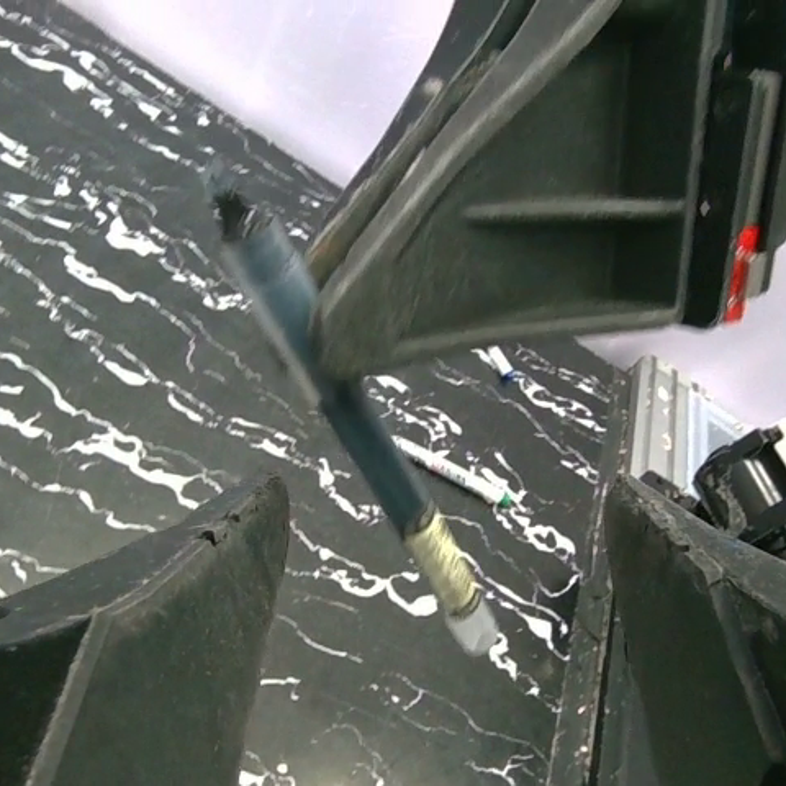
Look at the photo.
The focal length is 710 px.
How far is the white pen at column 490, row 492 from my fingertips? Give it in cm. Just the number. 38.1
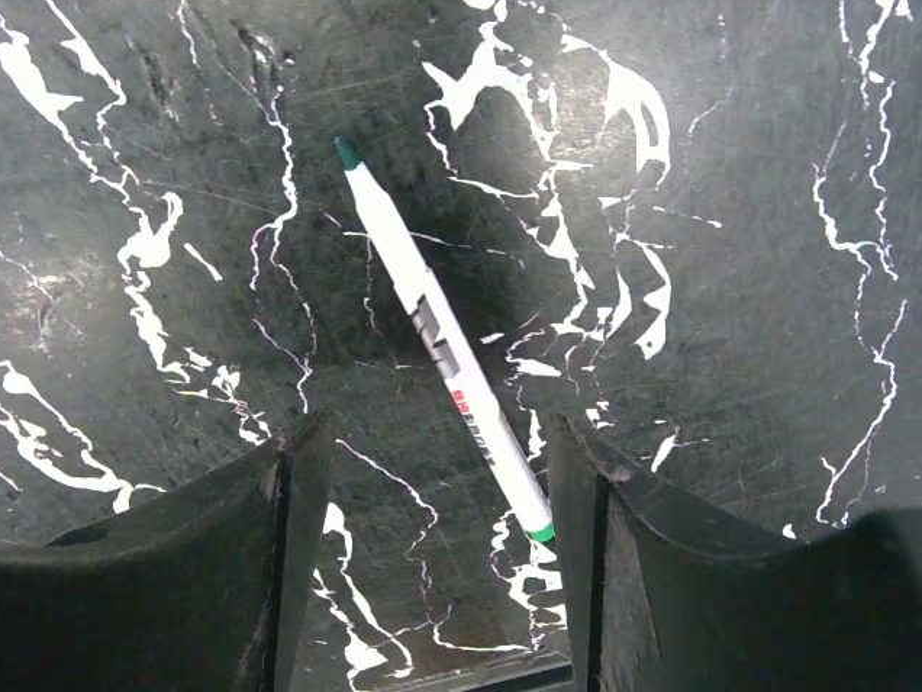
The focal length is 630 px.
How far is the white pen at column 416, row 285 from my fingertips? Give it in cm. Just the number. 3.4
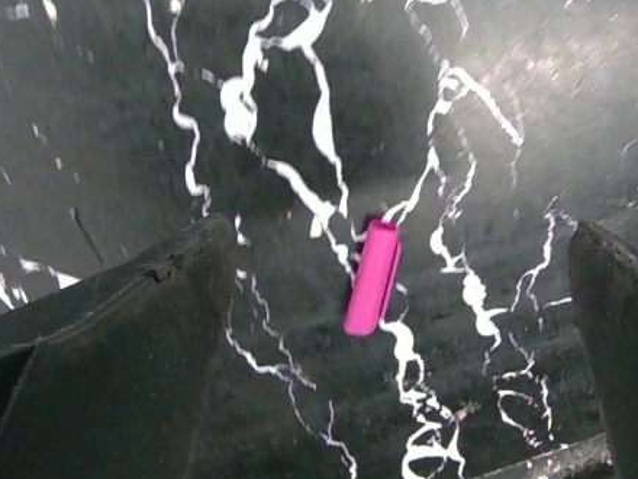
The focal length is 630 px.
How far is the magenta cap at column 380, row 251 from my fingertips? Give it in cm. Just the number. 7.5
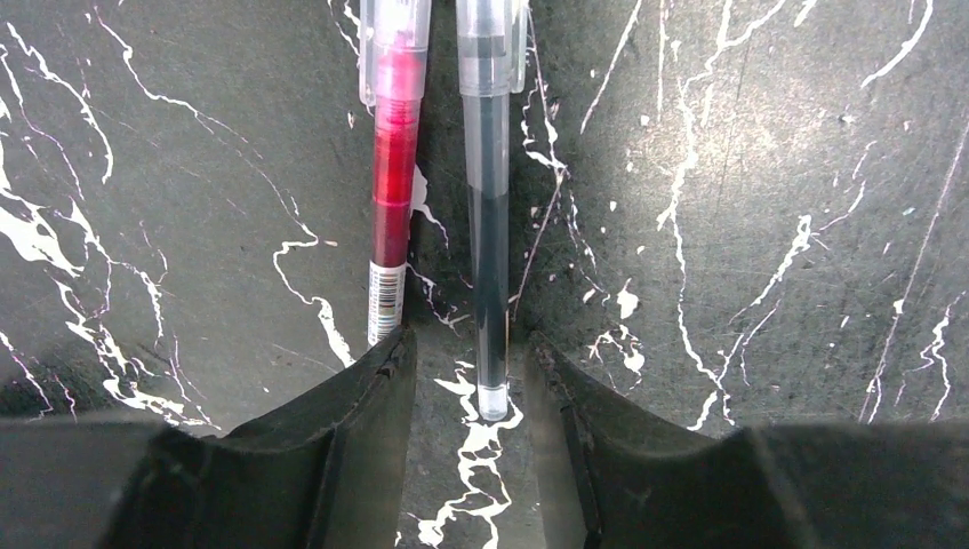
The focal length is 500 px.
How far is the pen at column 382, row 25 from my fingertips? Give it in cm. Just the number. 8.6
